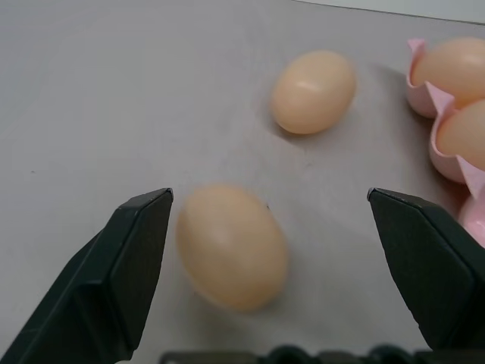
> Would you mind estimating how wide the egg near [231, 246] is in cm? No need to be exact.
4 centimeters
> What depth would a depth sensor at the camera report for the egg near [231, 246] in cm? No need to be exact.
10 centimeters
